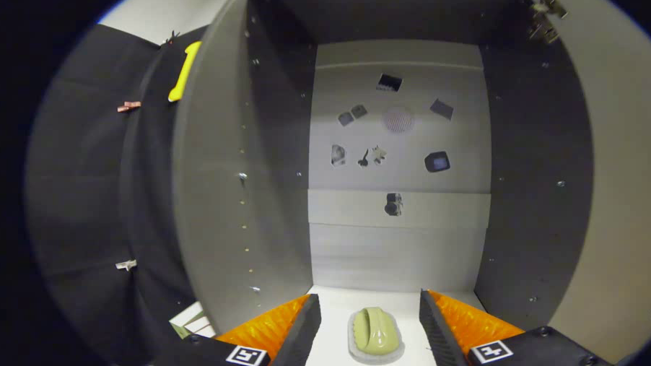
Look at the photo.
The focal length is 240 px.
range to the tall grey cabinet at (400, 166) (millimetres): 425
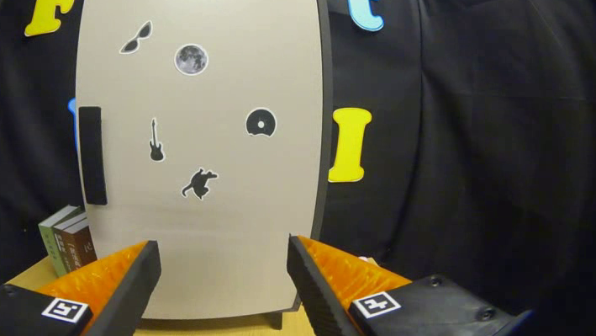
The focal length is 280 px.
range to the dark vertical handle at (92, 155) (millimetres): 247
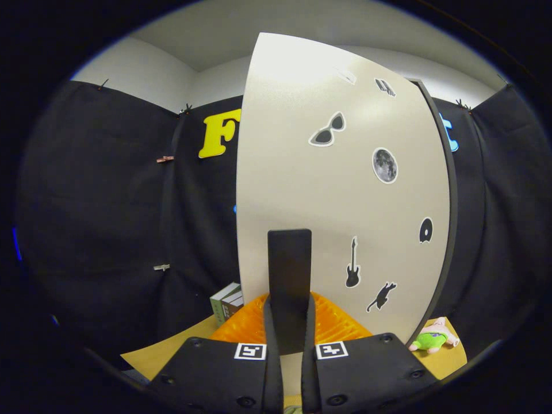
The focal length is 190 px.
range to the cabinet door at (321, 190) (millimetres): 144
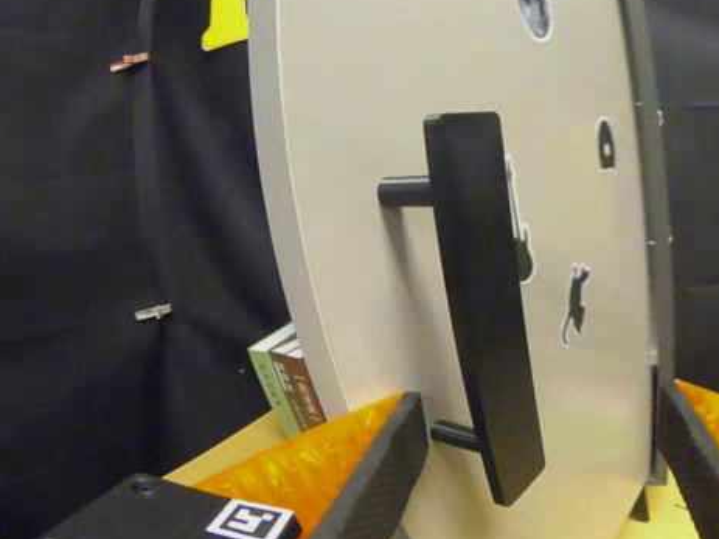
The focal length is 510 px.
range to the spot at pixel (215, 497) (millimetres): 93
